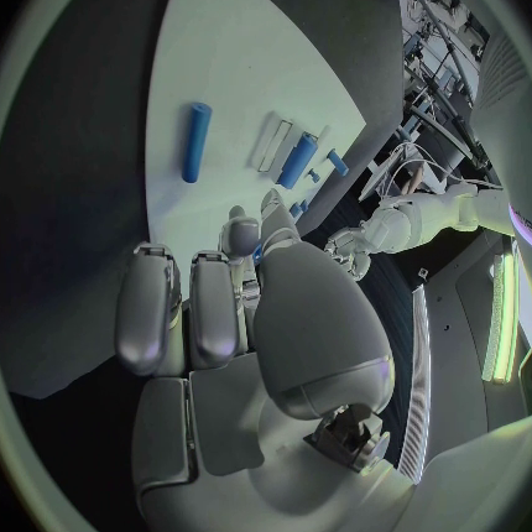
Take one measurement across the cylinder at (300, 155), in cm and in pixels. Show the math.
Real size ≈ 6.1 cm
Edges: (282, 185), (312, 137)
Apparent size = sqrt((312 - 282)^2 + (185 - 137)^2) = 57 px
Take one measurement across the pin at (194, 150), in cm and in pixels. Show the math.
Real size ≈ 5.0 cm
Edges: (190, 182), (202, 103)
Apparent size = sqrt((202 - 190)^2 + (182 - 103)^2) = 80 px
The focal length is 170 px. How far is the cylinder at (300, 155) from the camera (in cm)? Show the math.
Distance from the camera = focal length * real size / apparent size = 170 * 6.1 / 57 = 18.2 cm
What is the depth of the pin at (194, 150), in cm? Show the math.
Distance from the camera = focal length * real size / apparent size = 170 * 5.0 / 80 = 10.6 cm
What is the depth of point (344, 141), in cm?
29.5
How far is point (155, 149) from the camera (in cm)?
9.2
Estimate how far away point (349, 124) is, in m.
0.256
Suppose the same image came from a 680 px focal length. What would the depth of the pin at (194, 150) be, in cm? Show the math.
Distance from the camera = focal length * real size / apparent size = 680 * 5.0 / 80 = 42.5 cm
